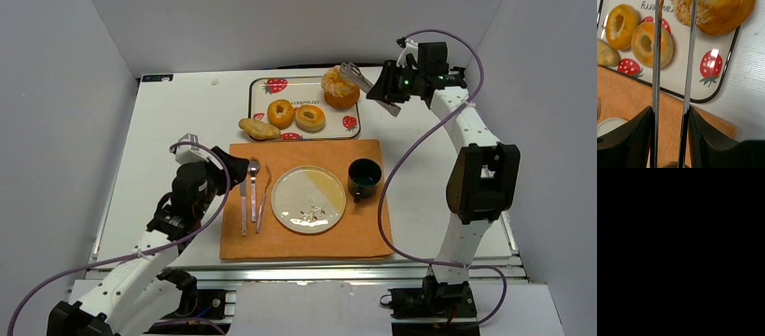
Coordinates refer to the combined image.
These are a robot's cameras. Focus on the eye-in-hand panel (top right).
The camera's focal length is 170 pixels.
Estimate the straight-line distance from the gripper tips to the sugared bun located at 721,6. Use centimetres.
15.5 centimetres in a straight line.

